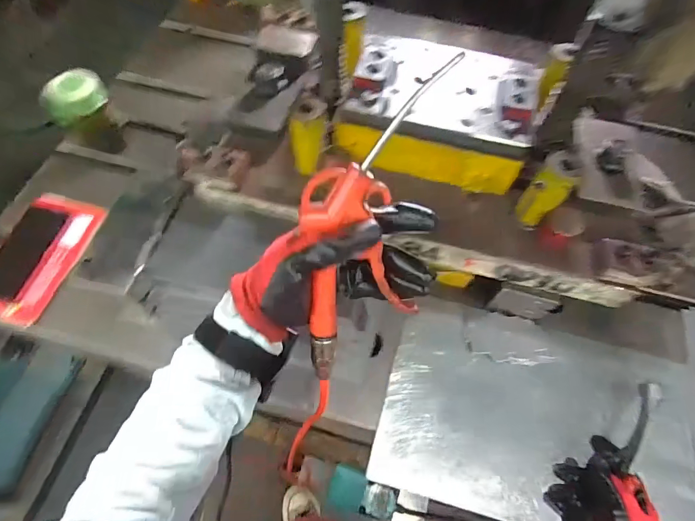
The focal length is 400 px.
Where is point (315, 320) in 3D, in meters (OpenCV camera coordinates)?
(-0.025, 0.050, 0.330)

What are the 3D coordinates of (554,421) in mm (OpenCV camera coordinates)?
(275, 214, 520)

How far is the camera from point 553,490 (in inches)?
18.97

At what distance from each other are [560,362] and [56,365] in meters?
1.428

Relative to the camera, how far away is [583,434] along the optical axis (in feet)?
1.682

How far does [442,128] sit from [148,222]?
0.405m

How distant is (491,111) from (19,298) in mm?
698

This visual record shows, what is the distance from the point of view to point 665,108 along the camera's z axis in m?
1.108

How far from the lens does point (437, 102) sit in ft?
1.589

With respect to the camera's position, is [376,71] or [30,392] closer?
[376,71]

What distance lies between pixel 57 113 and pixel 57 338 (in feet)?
1.113

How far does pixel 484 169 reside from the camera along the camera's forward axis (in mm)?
490

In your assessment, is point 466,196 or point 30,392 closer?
point 466,196

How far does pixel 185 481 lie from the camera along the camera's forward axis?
0.276 m

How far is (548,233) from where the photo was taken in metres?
0.485

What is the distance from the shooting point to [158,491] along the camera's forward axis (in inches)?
10.46

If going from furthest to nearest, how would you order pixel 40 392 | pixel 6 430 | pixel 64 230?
1. pixel 40 392
2. pixel 6 430
3. pixel 64 230

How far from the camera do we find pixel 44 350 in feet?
3.982

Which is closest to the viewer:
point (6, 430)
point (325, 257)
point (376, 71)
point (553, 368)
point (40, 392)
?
point (325, 257)

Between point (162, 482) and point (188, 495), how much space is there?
23 mm

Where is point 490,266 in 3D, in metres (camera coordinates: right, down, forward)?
(0.184, 0.008, 0.504)

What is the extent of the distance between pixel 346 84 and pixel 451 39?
88.7 centimetres

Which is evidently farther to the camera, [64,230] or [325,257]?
[64,230]
